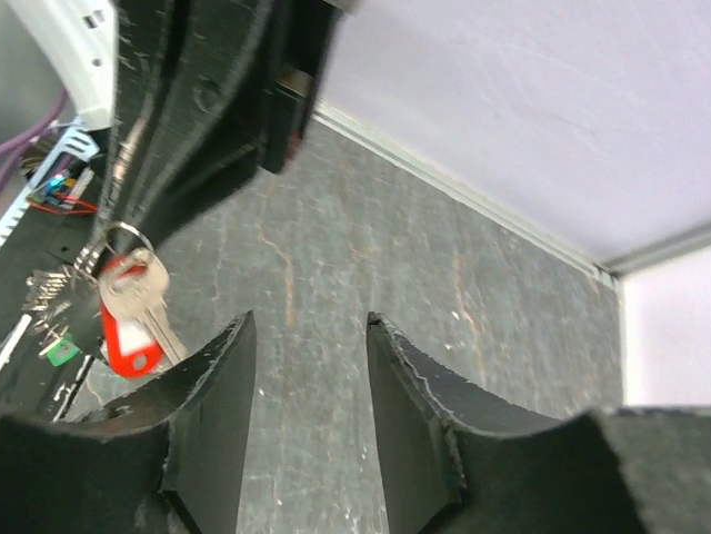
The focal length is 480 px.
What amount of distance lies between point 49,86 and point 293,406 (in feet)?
1.398

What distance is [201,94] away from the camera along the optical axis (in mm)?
145

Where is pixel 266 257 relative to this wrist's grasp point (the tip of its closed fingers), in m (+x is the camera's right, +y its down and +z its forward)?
(-0.089, -0.028, 0.393)

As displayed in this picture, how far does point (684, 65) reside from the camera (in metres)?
0.575

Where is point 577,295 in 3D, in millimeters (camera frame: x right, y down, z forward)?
(349, 45, 790)

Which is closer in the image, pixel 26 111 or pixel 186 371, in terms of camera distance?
pixel 186 371

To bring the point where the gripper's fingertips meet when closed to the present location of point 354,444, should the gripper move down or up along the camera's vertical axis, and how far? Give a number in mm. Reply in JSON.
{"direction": "down", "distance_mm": 173}

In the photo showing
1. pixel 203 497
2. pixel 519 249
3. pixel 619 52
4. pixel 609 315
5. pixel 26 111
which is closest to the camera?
pixel 203 497

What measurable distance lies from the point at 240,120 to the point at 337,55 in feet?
1.770

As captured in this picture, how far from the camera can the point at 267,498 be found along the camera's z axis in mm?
451

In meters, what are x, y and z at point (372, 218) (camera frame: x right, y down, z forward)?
(0.021, -0.064, 0.639)

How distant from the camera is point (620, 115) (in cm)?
64.7

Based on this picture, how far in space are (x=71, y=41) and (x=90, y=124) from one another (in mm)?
62

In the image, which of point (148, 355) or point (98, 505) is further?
point (148, 355)

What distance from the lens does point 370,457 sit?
20.39 inches

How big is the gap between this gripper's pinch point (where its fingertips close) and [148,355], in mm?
74

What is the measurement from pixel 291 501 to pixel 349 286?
0.244 meters

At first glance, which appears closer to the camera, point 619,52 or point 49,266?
point 49,266

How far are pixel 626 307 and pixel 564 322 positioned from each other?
0.166m

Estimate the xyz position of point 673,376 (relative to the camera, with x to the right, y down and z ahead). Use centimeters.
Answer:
(46.2, 16.0, 73.6)

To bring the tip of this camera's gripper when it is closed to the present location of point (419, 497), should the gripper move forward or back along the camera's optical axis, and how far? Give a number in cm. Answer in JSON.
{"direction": "back", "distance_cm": 7.1}

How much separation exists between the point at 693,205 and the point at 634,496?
0.868 m

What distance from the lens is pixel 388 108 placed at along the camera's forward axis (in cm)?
71.5

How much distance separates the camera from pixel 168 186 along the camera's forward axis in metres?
0.159

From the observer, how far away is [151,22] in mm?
137

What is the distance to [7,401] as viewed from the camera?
373 mm

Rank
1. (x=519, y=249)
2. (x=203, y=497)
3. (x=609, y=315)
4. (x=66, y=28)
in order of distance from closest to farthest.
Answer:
(x=203, y=497) → (x=66, y=28) → (x=519, y=249) → (x=609, y=315)
